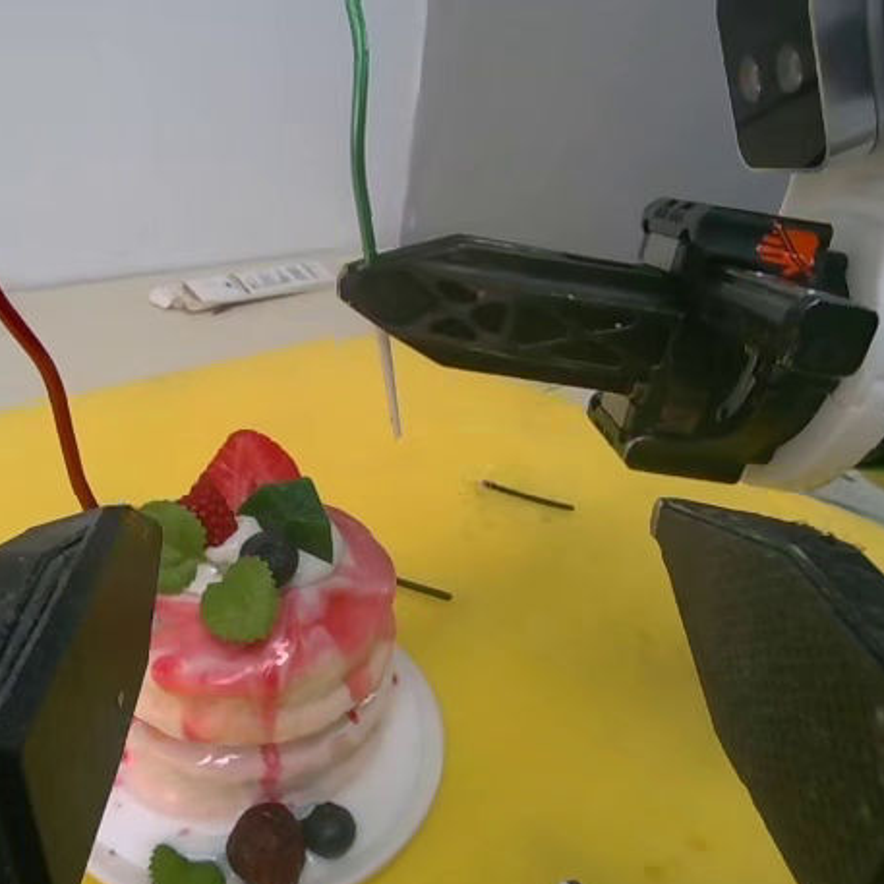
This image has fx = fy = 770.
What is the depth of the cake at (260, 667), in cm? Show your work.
Physical span ≈ 9.8 cm
Opposite edges: (248, 806), (281, 450)
Span in the image = √((281 - 248)² + (806 - 450)²) = 358 px
Distance from the camera = focal length × physical span / span in the image = 770 × 9.8 / 358 = 21.1 cm
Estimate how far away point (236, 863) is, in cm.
19.4
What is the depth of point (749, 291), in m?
0.147
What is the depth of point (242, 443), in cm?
22.6
